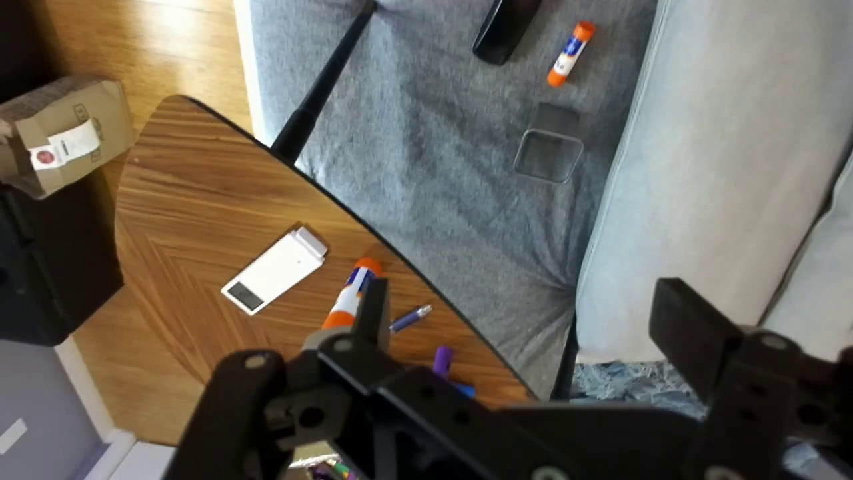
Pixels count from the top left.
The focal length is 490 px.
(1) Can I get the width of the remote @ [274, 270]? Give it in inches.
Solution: 1.8in
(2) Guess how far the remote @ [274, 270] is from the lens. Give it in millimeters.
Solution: 498mm
